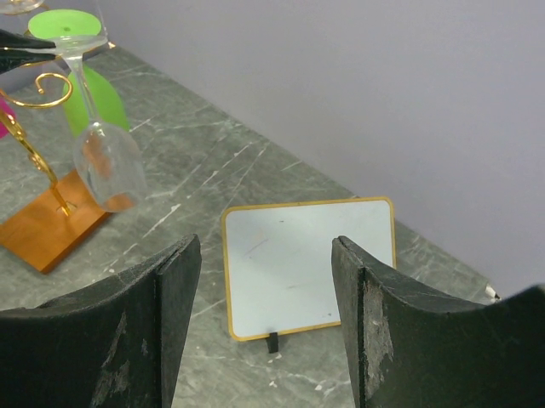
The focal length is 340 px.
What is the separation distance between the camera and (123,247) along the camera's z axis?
1.974 ft

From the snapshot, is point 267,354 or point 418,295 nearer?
point 418,295

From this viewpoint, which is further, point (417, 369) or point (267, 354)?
point (267, 354)

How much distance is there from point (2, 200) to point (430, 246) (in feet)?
2.789

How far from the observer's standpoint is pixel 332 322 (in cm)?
56.0

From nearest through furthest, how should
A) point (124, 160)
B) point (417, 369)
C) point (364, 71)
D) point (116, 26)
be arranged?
point (417, 369) → point (124, 160) → point (364, 71) → point (116, 26)

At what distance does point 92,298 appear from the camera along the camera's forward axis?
0.075 m

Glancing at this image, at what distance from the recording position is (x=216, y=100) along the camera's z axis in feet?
2.742

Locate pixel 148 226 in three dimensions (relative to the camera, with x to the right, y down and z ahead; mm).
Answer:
(-248, 48, 634)

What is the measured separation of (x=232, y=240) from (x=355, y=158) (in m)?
0.328

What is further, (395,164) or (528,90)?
(395,164)

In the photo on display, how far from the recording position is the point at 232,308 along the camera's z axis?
51.8 centimetres

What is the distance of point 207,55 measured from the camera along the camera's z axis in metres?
0.757

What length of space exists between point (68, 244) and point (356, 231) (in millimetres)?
493

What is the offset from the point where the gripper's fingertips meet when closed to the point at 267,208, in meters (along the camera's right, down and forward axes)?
(-0.014, -0.006, 0.381)

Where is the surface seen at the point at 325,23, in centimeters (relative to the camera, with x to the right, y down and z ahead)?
(7.7, -29.5, 55.0)

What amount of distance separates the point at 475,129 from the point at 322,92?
27.4cm

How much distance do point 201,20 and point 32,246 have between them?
1.771ft

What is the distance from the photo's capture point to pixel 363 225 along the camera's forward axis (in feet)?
1.879

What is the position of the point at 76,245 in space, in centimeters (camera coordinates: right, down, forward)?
(-35.6, 7.7, 58.3)

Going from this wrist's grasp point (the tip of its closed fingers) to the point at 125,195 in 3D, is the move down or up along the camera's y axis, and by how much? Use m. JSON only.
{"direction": "up", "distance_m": 0.023}

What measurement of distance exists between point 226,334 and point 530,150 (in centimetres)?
54.3

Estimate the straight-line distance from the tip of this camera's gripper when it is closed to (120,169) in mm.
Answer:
277

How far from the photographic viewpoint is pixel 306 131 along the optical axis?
0.729 m

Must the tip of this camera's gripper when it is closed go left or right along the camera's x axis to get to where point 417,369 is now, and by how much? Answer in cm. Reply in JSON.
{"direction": "right", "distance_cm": 3.1}

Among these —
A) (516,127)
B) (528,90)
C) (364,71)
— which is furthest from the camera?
(364,71)

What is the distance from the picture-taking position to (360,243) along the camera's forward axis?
572 millimetres
